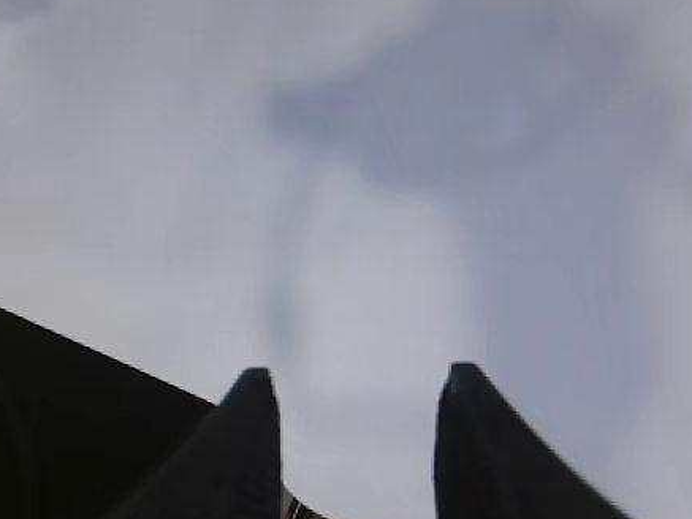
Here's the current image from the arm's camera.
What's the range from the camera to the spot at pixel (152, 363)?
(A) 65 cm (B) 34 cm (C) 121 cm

B

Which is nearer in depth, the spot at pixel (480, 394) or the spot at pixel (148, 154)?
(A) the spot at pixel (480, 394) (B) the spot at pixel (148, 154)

A

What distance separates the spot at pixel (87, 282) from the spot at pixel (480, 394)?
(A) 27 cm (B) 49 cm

A

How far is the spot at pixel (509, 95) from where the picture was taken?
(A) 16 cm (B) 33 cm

B

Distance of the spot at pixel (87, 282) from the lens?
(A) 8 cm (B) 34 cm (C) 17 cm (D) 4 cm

B

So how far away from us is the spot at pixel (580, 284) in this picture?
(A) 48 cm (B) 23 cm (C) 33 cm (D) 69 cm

C

